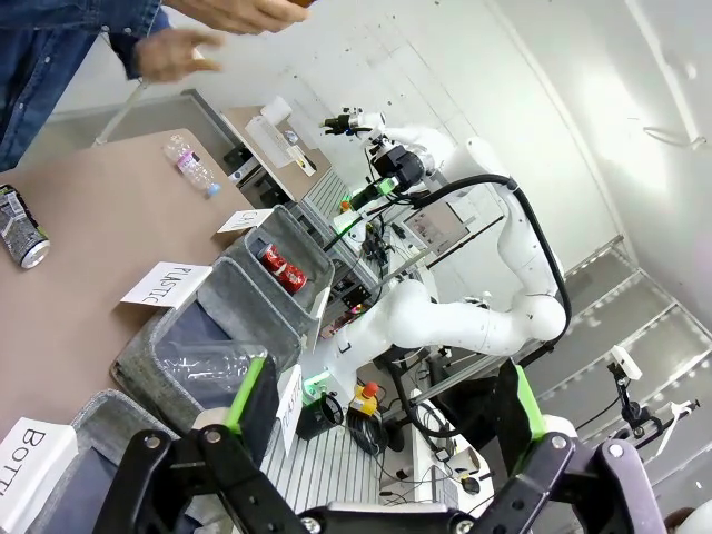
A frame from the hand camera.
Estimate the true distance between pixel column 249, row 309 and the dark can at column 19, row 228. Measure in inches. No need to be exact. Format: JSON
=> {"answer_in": 17}
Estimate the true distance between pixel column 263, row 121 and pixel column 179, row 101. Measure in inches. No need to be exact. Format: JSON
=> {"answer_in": 67}
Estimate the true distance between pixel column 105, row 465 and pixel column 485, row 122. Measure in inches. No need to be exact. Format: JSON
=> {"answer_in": 145}
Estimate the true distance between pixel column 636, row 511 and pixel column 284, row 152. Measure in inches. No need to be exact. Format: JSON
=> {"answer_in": 84}
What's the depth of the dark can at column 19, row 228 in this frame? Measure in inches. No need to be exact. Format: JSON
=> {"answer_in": 15}
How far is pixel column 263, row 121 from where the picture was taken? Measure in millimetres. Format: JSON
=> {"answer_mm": 1926}
